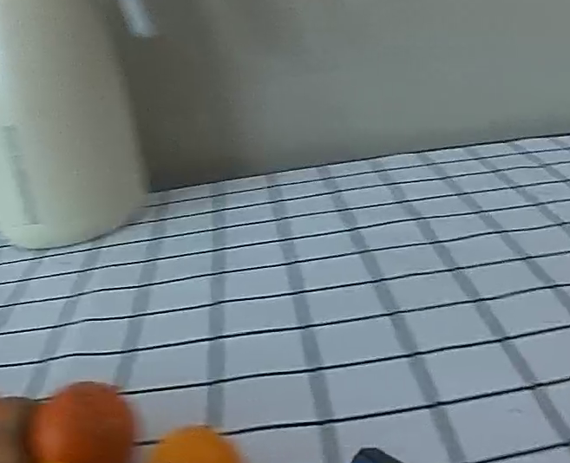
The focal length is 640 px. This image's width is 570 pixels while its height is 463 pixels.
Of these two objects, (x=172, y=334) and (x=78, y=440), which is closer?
(x=78, y=440)

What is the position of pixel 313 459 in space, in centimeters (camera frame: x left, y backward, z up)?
(-1.3, -24.0, -8.7)

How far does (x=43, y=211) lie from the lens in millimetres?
471

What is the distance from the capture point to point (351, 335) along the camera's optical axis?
0.324 m

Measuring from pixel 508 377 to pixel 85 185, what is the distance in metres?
0.340

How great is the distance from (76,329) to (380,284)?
0.178 meters

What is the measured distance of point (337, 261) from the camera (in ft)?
1.329

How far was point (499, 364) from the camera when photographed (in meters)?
0.283

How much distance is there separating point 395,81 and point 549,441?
0.430 m

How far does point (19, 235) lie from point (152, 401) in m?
0.260

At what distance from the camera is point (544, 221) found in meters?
0.424

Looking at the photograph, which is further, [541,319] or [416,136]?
[416,136]

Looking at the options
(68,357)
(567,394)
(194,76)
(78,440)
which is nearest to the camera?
(78,440)

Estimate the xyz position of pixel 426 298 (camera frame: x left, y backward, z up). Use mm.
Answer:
(-78, -348, -35)

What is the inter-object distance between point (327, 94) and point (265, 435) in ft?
1.335

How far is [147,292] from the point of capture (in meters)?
0.395

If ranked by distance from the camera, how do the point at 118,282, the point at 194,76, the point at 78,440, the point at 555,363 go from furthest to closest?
the point at 194,76 → the point at 118,282 → the point at 555,363 → the point at 78,440

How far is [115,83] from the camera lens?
49.2 cm

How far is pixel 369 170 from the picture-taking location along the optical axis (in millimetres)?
564

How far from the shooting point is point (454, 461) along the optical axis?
22.8 centimetres

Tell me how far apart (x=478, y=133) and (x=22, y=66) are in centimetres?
42.4

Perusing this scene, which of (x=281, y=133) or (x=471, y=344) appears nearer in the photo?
(x=471, y=344)

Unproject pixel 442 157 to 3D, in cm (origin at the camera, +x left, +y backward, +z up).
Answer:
(-14.5, -58.0, 6.8)
